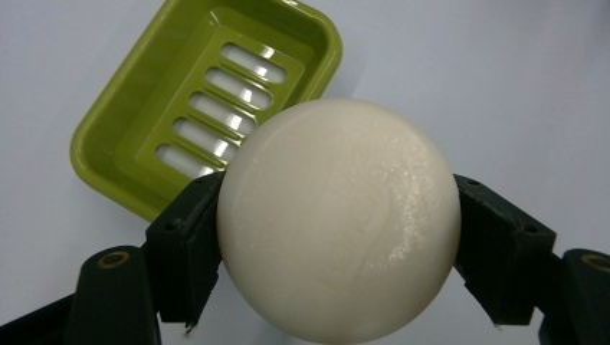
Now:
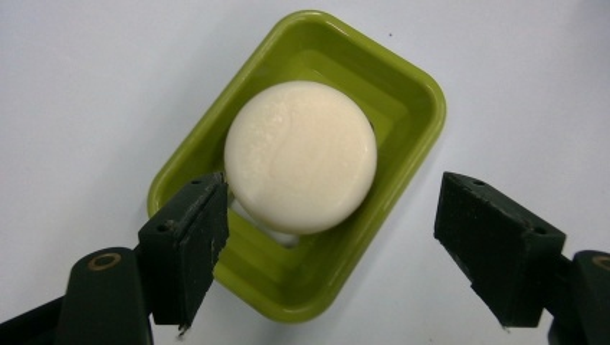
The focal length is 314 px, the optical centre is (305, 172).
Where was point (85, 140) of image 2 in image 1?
[20, 113]
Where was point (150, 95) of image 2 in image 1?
[80, 66]
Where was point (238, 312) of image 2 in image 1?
hidden
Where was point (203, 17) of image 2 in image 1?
out of view
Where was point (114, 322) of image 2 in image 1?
on the gripper
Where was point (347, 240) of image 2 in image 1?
hidden
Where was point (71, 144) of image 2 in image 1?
[6, 119]
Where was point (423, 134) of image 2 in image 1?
[322, 68]
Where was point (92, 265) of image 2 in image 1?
on the gripper
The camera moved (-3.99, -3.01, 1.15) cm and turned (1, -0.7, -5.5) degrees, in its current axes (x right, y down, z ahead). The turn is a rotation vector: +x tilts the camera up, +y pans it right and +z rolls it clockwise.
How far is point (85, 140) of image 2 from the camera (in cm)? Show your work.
Match in image 1: (20, 113)
Lens distortion: small
With the camera's turn undone = (20, 113) rotated by (-1, 0.7, 5.5) degrees = (35, 93)
Disparity in x = 35 - 85 = -50 px
Pixels from centre = 35 - 305 = -270 px
Depth = (focal length × move right - pixels from centre × move ahead) / disparity = (314 × (-3.99) - (-270) × 1.15) / (-50) = (-1252.86 - (-310.5)) / (-50) = -942.36 / (-50) = 18.8 cm
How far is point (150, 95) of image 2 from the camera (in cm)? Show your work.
Match in image 1: (80, 66)
Lens distortion: small
With the camera's turn undone = (80, 66) rotated by (-1, 0.7, 5.5) degrees = (98, 52)
Disparity in x = 98 - 150 = -52 px
Pixels from centre = 98 - 305 = -207 px
Depth = (focal length × move right - pixels from centre × move ahead) / disparity = (314 × (-3.99) - (-207) × 1.15) / (-52) = (-1252.86 - (-238.05)) / (-52) = -1014.81 / (-52) = 19.5 cm
